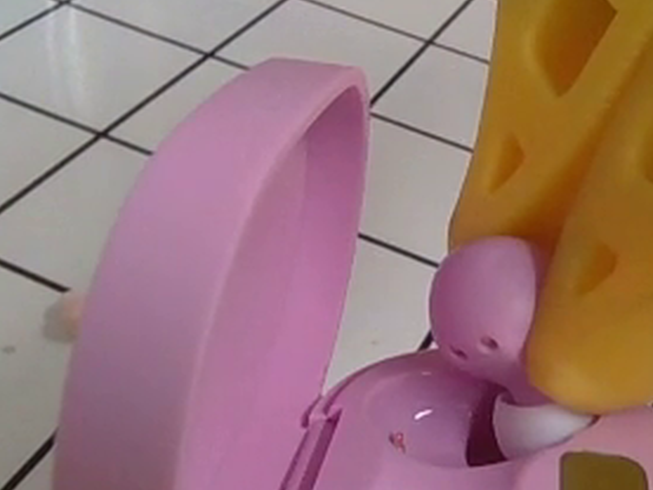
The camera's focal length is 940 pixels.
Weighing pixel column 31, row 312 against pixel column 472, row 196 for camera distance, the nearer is pixel column 472, row 196.
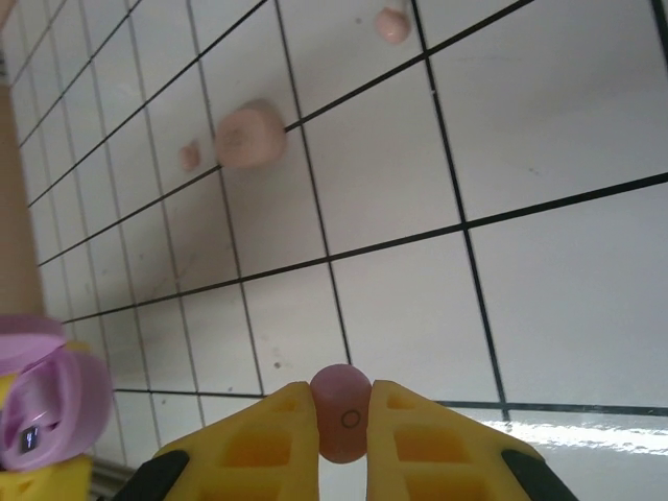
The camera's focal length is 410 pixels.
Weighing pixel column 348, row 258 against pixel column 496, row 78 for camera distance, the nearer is pixel column 496, row 78.
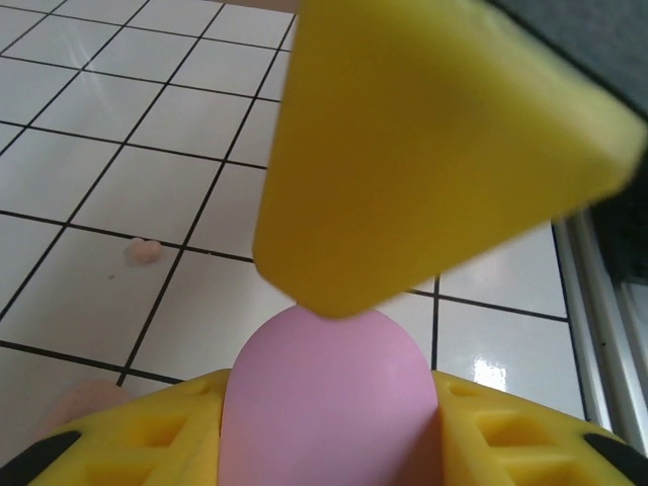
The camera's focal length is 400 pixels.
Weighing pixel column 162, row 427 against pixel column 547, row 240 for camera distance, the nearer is pixel column 162, row 427.
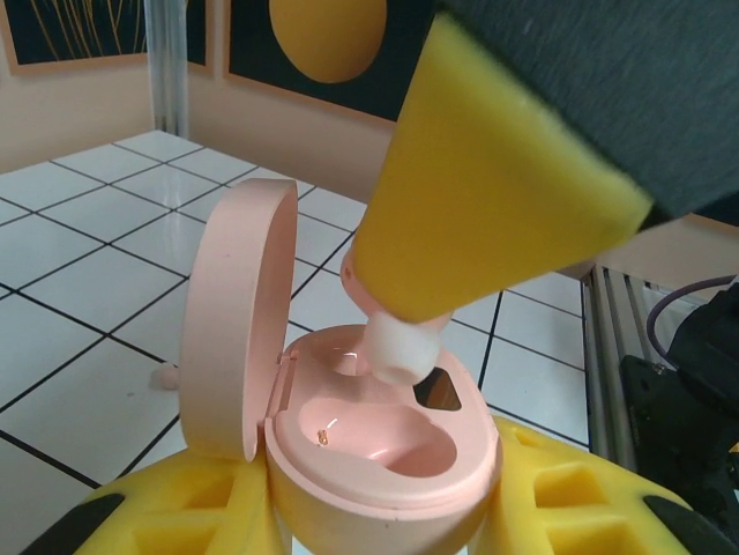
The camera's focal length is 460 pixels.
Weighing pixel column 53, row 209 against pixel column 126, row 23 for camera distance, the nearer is pixel column 53, row 209.
